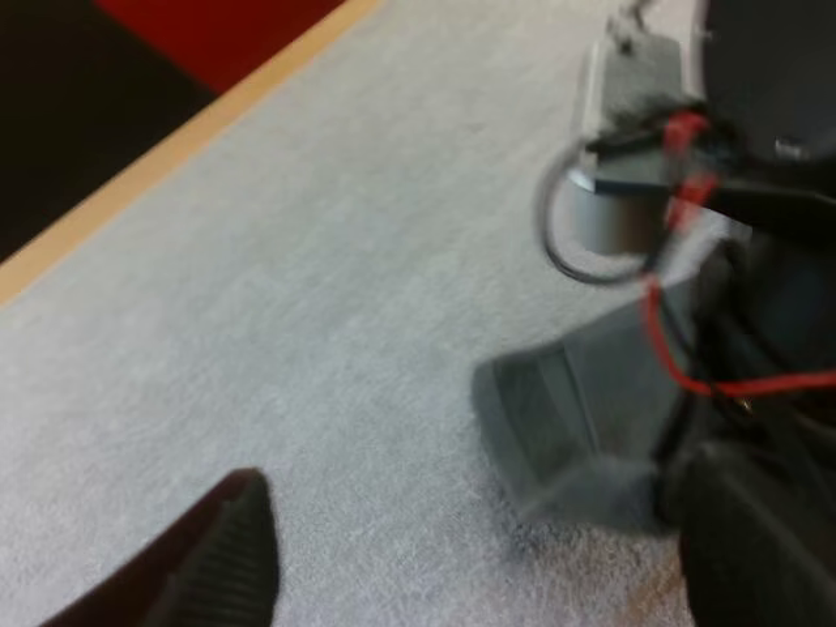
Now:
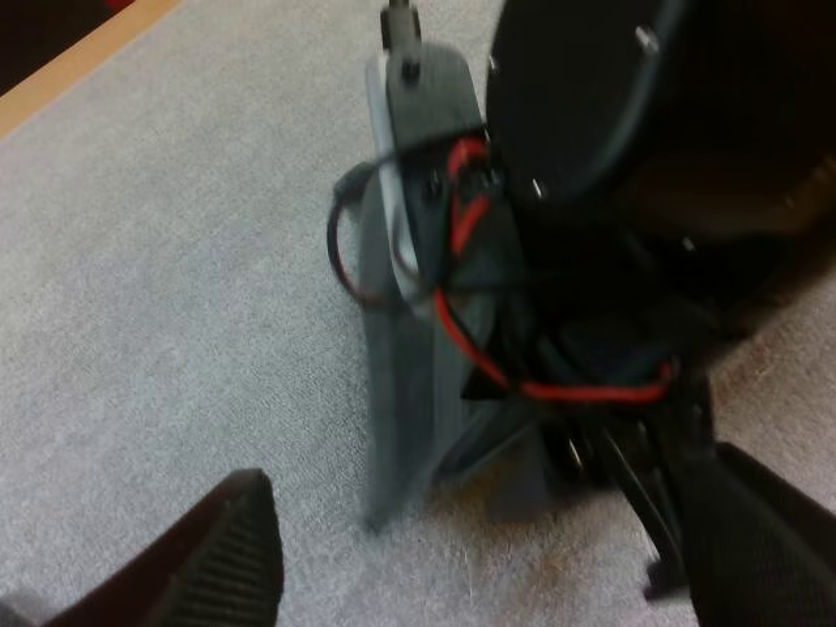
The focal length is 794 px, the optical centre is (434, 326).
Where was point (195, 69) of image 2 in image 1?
[295, 145]
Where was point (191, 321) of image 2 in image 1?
[293, 373]
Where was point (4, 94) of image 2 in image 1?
[126, 171]
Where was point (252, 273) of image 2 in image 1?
[348, 328]
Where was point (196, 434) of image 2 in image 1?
[298, 477]
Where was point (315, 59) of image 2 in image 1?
[404, 132]
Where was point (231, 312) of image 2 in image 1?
[329, 365]
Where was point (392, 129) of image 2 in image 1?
moved
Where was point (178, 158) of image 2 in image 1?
[281, 225]
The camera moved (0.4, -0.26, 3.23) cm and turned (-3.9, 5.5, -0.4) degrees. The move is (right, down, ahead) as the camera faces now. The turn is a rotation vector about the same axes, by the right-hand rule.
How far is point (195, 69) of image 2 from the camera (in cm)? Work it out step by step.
Match in image 1: (295, 145)
Lens distortion: small
With the camera's turn undone = (295, 145) rotated by (3.9, -5.5, 0.4) degrees = (213, 81)
Disparity in x = 213 - 195 = 18 px
Pixels from centre = 213 - 434 = -221 px
Depth = (focal length × move right - pixels from centre × move ahead) / disparity = (794 × 0.4 - (-221) × 3.23) / 18 = (317.6 - (-713.83)) / 18 = 1031.43 / 18 = 57.3 cm
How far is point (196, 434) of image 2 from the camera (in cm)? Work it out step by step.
Match in image 1: (298, 477)
Lens distortion: small
With the camera's turn undone = (298, 477) rotated by (3.9, -5.5, 0.4) degrees = (219, 423)
Disparity in x = 219 - 196 = 23 px
Pixels from centre = 219 - 434 = -215 px
Depth = (focal length × move right - pixels from centre × move ahead) / disparity = (794 × 0.4 - (-215) × 3.23) / 23 = (317.6 - (-694.45)) / 23 = 1012.05 / 23 = 44.0 cm
